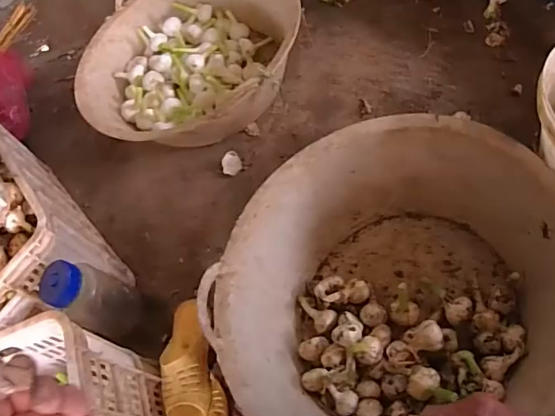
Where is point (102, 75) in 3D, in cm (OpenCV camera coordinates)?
(-41.5, -31.9, 112.6)

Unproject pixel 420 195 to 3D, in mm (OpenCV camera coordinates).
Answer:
(247, -20, 844)

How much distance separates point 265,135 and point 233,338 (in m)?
0.486

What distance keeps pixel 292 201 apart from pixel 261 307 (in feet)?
0.558

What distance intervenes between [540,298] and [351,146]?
1.253 feet

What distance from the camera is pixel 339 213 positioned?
860 millimetres

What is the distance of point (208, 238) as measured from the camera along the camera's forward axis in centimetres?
96.7

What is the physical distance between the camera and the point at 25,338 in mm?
647

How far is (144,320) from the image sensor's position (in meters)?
0.805

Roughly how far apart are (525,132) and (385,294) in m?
0.408

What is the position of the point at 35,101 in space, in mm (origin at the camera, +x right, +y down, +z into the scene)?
(-722, -319, 1363)

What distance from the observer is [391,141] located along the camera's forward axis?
30.90 inches

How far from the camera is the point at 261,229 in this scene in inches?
30.06

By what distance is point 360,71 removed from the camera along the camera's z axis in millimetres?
1044

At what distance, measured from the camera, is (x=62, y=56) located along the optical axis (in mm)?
1519

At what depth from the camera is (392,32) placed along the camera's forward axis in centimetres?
107.3
